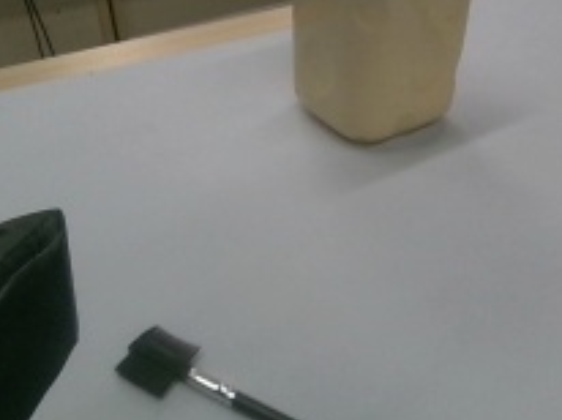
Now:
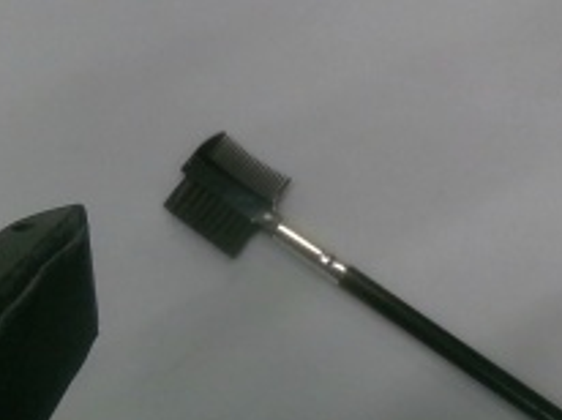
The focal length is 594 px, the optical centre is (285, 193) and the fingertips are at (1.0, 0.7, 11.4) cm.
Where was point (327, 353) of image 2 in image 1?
out of view
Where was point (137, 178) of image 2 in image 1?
[98, 354]
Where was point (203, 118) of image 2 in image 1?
[145, 320]
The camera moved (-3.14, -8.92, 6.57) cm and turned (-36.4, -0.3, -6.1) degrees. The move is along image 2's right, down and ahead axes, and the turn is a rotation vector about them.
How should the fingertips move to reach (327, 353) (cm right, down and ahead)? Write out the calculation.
In image 1: out of view, so can't triangulate
Depth by eye ≈ 14.6 cm
Right of the camera = (x − centre x) × depth / focal length = (327 − 285) × 14.6 / 594 = 1.0 cm
Down from the camera = (y − centre y) × depth / focal length = (353 − 193) × 14.6 / 594 = 3.9 cm
From the fingertips = (right, down, depth) − fingertips = (1.0, 3.9, 14.6) − (1.0, 0.7, 11.4) = (0.0, 3.2, 3.2) cm
Between the fingers? no
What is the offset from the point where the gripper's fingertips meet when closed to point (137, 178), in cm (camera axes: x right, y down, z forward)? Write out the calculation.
In image 1: (98, 354)
Lens distortion: small
With the camera's turn undone = (98, 354) rotated by (36.4, 0.3, 6.1) degrees = (98, -60)
Shift in y = -60 − 178 = -238 px
Pixels from centre = -60 − 193 = -253 px
Depth = (focal length × move down − pixels from centre × move ahead) / shift = (594 × (-8.92) − (-253) × 6.57) / (-238) = (-5298.48 − (-1662.21)) / (-238) = -3636.27 / (-238) = 15.3 cm
Right of the camera = (x − centre x) × depth / focal length = (137 − 285) × 15.3 / 594 = -3.8 cm
Down from the camera = (y − centre y) × depth / focal length = (178 − 193) × 15.3 / 594 = -0.4 cm
From the fingertips = (right, down, depth) − fingertips = (-3.8, -0.4, 15.3) − (1.0, 0.7, 11.4) = (-4.8, -1.1, 3.9) cm
Between the fingers? no
